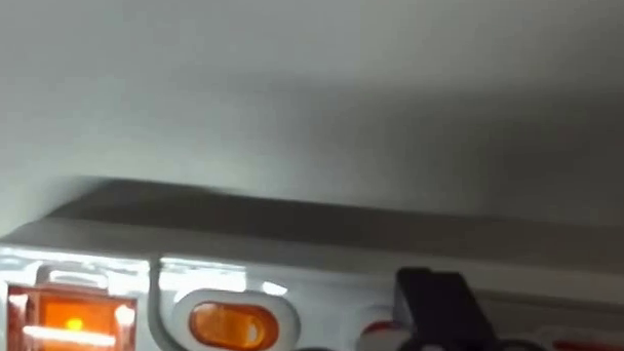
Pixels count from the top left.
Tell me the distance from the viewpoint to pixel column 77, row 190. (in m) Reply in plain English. I'd estimate 0.208 m.
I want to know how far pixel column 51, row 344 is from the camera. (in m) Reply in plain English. Maybe 0.180 m.
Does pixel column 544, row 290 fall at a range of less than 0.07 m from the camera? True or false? False
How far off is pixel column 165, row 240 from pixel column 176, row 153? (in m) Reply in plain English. Looks like 0.028 m.
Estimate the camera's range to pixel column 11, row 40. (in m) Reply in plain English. Roughly 0.203 m.
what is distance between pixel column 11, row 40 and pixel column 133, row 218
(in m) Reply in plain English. Somewhere around 0.057 m.
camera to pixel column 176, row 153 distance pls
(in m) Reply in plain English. Looks like 0.204 m.
